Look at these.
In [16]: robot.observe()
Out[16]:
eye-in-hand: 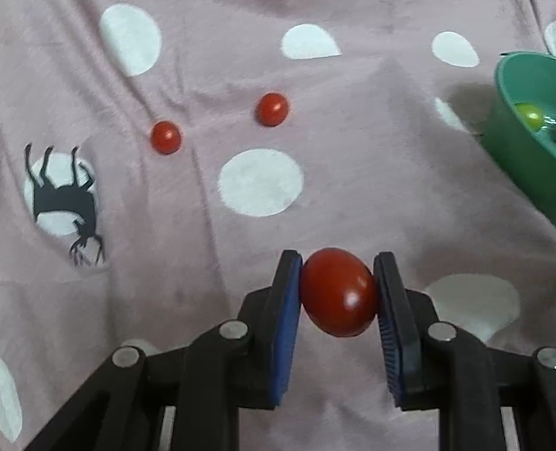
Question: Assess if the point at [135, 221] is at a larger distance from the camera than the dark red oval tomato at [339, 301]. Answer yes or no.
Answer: Yes.

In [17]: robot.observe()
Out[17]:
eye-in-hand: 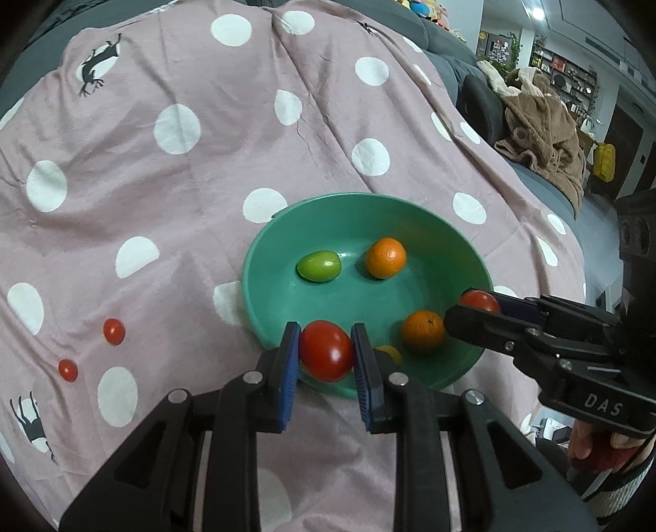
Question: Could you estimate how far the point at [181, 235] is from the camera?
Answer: 30 cm.

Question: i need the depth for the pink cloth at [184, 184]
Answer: 29 cm.

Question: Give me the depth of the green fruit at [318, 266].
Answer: 26 cm.

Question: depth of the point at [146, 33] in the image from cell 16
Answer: 28 cm.

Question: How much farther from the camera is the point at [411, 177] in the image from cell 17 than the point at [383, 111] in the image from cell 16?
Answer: 9 cm.

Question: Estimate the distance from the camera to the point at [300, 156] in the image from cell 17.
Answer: 39 cm.

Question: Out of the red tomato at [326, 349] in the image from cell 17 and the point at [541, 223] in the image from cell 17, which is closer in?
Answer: The red tomato at [326, 349] in the image from cell 17.

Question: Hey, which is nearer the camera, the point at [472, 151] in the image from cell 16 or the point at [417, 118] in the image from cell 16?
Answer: The point at [472, 151] in the image from cell 16.

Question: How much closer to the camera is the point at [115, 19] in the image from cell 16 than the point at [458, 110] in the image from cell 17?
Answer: 48 cm.

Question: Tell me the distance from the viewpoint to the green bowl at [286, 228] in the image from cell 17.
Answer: 23 cm.

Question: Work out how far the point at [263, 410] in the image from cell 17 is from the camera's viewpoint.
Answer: 7 cm.

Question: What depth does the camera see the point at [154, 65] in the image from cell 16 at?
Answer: 29 cm.

